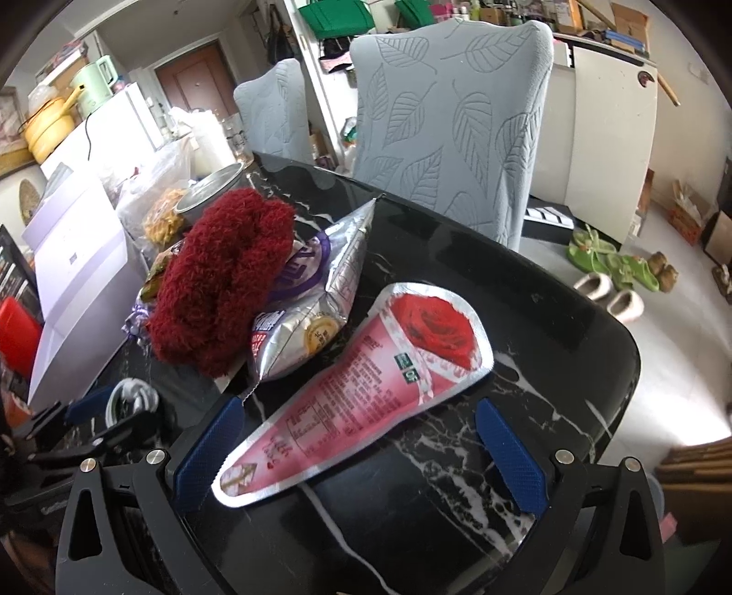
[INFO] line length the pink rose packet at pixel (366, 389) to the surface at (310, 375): 3.8 centimetres.
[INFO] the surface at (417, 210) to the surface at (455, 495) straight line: 20.6 centimetres.
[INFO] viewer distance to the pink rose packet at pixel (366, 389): 12.3 centimetres.
